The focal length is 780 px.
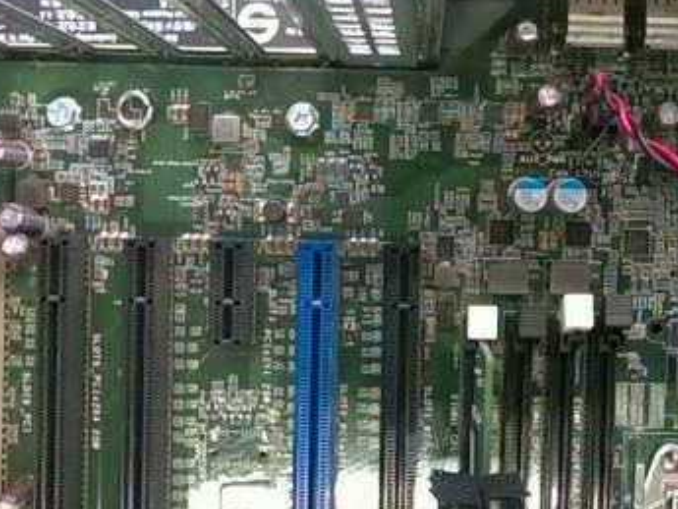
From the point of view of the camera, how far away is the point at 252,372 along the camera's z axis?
196mm

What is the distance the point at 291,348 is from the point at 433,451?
0.043m

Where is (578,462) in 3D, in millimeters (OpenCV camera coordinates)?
(59, 51, 187)

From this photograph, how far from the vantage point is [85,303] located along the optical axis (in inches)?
7.83

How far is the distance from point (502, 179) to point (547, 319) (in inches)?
1.41

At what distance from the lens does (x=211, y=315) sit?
0.191m

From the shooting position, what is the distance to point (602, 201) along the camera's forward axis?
0.185 metres

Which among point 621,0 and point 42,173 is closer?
point 621,0

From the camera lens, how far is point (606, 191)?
184 mm

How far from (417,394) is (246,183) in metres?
0.066

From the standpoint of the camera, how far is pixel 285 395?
19.6 centimetres

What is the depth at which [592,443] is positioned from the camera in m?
0.187

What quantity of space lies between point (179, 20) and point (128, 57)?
0.042 metres

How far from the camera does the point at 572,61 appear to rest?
18.2 centimetres

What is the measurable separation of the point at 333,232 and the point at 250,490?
6.7 cm

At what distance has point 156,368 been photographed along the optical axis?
197mm

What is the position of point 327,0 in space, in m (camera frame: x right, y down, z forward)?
(-0.002, -0.043, 0.131)

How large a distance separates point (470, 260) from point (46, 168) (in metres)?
0.107

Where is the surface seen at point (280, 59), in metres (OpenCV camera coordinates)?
(-0.014, -0.048, 0.190)

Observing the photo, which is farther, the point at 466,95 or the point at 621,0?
the point at 466,95

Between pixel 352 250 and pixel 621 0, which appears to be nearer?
pixel 621 0
